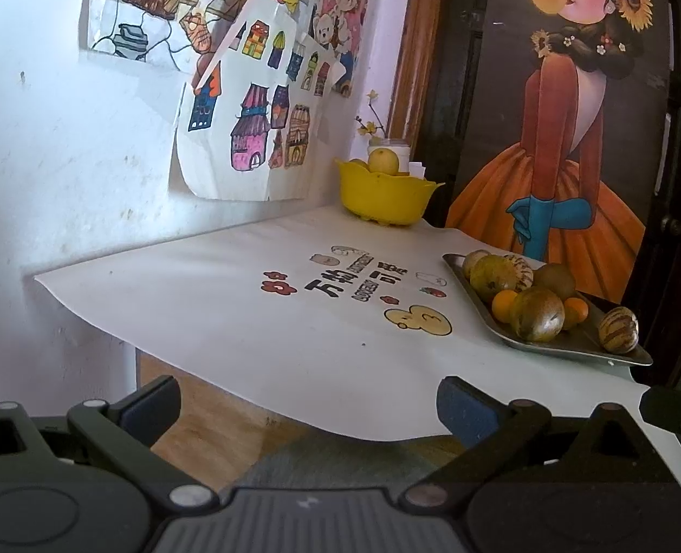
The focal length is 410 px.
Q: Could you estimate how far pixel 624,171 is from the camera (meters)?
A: 0.895 meters
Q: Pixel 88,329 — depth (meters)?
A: 0.304 meters
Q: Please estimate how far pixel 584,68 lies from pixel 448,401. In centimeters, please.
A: 115.5 centimeters
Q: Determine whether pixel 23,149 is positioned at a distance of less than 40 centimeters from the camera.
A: yes
